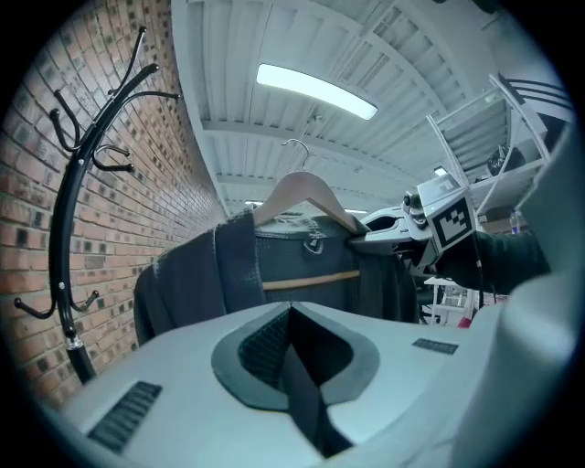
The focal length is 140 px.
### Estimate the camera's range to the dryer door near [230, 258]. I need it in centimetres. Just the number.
No dryer door in this image

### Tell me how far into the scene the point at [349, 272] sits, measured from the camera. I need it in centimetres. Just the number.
20.3

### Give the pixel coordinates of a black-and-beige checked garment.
Not visible

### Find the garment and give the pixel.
[302, 265]

